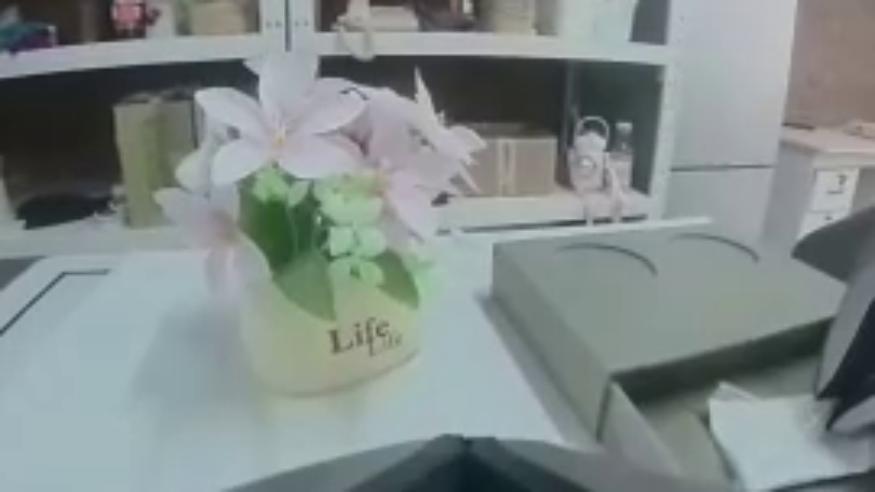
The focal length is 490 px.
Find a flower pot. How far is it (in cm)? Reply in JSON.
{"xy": [299, 354], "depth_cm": 27.2}
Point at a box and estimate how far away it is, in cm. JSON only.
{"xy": [646, 318], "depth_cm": 28.3}
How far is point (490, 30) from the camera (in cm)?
115.8
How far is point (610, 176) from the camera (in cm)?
132.7
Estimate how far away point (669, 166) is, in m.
1.311
